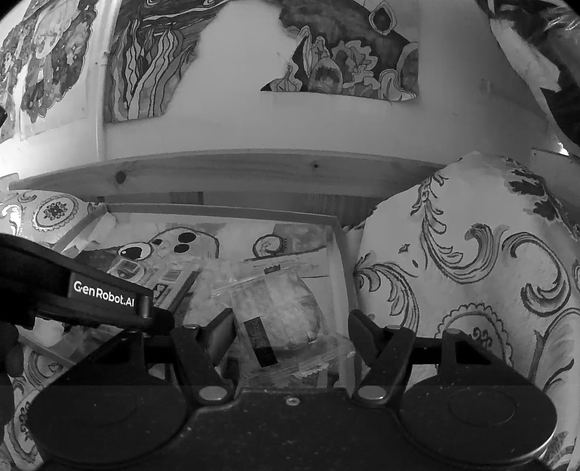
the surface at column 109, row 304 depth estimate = 9.2 centimeters
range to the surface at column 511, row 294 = 13.6 centimeters
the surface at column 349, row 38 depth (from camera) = 31.3 centimeters
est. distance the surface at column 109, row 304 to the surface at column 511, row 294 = 22.6 centimeters
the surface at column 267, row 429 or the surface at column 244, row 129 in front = The surface at column 267, row 429
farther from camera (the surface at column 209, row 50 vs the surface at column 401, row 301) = The surface at column 209, row 50
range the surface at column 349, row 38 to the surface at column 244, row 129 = 22.0 centimeters
